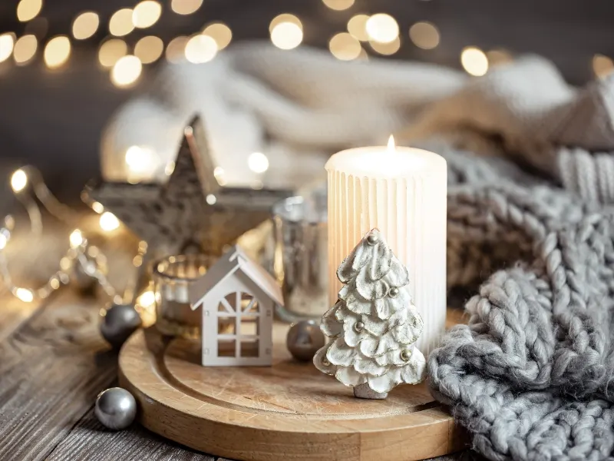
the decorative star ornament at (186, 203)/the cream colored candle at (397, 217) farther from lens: the decorative star ornament
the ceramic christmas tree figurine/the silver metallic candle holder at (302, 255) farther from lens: the silver metallic candle holder
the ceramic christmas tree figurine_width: 5.5cm
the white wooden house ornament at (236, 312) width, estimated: 5.3cm
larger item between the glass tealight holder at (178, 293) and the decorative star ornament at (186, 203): the decorative star ornament
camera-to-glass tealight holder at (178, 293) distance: 85.5cm
